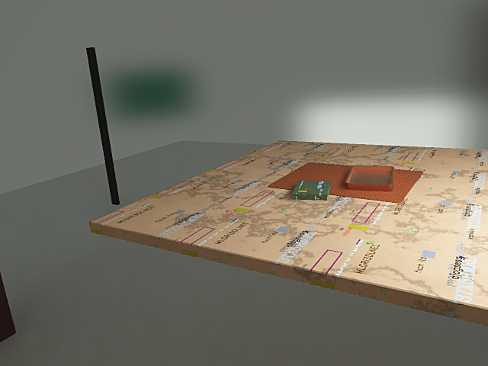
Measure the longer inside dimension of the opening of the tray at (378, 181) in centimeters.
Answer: 17.5 cm
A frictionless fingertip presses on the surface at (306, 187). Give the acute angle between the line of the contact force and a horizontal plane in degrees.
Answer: 90°
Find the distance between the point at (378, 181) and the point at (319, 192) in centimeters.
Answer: 19.5 cm
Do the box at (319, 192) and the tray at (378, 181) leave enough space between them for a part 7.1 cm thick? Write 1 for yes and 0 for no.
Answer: 0
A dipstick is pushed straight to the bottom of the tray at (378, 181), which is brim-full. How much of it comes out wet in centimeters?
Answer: 1.3 cm
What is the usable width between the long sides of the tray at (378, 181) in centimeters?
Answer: 10.7 cm
